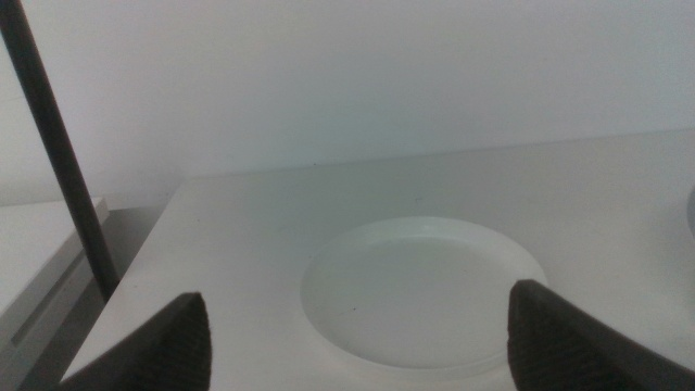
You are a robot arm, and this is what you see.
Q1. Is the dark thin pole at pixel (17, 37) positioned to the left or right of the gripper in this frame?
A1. left

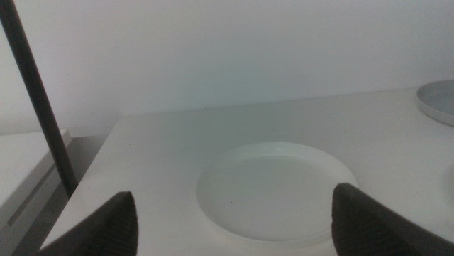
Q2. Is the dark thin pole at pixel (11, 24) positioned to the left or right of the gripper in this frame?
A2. left

